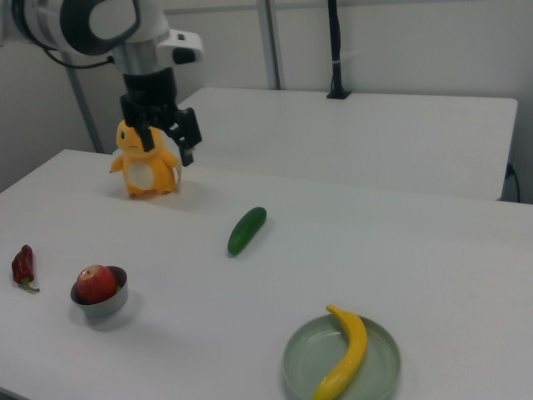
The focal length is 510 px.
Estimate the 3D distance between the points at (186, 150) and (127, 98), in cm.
13.3
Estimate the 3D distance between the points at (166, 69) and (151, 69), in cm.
4.1
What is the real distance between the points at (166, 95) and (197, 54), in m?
0.081
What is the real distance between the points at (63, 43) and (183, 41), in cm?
17.6
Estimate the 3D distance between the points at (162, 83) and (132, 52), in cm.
6.7
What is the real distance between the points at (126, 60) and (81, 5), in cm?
12.7
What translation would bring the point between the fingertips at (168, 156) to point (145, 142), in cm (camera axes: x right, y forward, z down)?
-4.1, 0.4, -2.5
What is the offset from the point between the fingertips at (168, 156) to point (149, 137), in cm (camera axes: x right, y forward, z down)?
-3.5, 0.9, -3.3
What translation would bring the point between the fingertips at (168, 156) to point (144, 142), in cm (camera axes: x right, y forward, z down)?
-4.2, 0.2, -2.5
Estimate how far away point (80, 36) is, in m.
0.613
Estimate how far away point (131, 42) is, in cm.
70.6
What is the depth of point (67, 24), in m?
0.602
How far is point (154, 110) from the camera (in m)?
0.801
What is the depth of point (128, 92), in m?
0.773
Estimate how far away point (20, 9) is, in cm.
63.5
